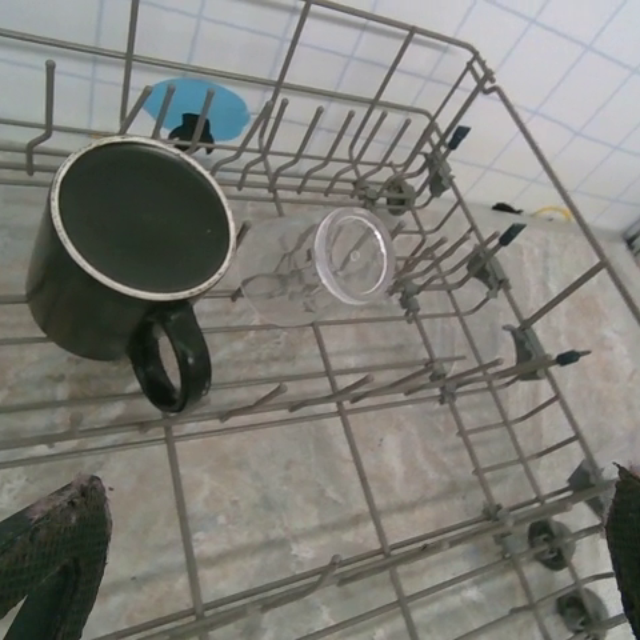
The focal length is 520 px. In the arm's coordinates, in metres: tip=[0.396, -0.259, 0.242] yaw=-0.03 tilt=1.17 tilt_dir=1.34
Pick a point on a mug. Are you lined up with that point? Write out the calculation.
Mug: at (128, 254)
Spot straight below the gripper: (165, 635)
Gap right in the picture ≈ -0.061 m
Gap up in the picture ≈ 0.124 m
Picture right, in the arm's axes = (cos(yaw), sin(yaw)) = (cos(-0.03), sin(-0.03)) = (1.000, -0.030)
Picture up, in the arm's axes = (-sin(yaw), cos(yaw)) = (0.030, 1.000)
Move = gap right × picture right + gap up × picture up = -0.061 × (1.000, -0.030) + 0.124 × (0.030, 1.000) = (-0.057, 0.126) m
Goal = tip + move = (0.396, -0.259) + (-0.057, 0.126) = (0.339, -0.133) m
Distance to move = √((-0.057)² + 0.126²) = 0.138 m
Lined up (within 0.02 m)? 0.138 ≥ 0.02, so no
